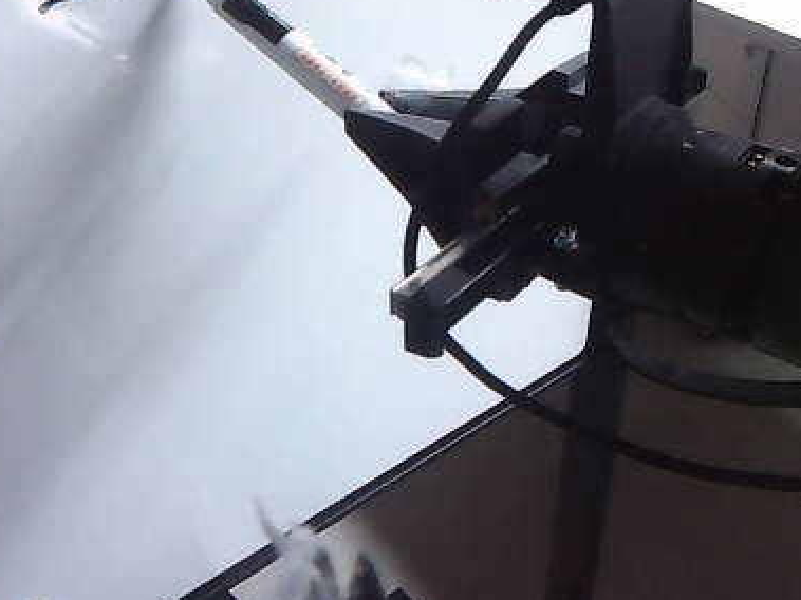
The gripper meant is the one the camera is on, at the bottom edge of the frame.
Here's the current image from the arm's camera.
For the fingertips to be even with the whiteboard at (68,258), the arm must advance 273 mm.
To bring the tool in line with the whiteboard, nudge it left.
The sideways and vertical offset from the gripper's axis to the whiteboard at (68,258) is 142 mm to the left and 133 mm down.
